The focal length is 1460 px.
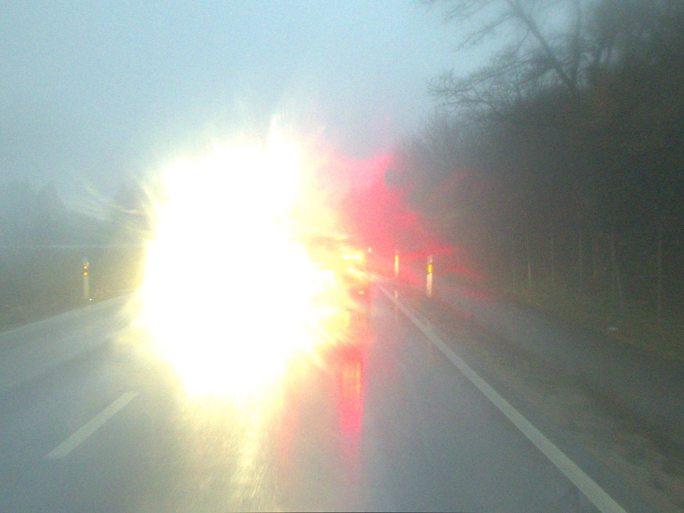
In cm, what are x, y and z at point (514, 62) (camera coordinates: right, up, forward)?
(473, 528, 4000)

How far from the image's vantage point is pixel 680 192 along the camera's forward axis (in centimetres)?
3069

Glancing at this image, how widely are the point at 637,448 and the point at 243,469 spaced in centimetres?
356

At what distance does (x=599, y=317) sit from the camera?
102ft

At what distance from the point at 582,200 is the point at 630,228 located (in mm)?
10209

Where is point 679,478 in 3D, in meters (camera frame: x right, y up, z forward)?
(2.31, -1.51, 10.03)

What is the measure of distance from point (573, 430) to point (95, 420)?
3765mm

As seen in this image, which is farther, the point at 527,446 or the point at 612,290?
the point at 612,290

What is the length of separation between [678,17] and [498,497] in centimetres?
1865

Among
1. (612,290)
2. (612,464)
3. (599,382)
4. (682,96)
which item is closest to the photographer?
(612,464)

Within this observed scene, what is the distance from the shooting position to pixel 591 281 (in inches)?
1635

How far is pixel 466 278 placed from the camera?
121 ft

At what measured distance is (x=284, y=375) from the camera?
23.8 meters

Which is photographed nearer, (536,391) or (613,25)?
(536,391)

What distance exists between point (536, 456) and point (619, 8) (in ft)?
53.2

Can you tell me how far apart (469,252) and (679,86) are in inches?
434

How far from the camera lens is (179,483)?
8.96 m

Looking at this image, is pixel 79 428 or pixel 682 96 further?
pixel 682 96

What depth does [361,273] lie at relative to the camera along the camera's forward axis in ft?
78.2

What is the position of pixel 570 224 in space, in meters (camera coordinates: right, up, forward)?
(7.13, 1.00, 45.70)

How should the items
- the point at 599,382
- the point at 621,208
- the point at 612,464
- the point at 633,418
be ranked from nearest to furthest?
the point at 612,464, the point at 633,418, the point at 599,382, the point at 621,208

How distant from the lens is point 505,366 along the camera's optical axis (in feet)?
58.8

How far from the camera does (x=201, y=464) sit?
373 inches
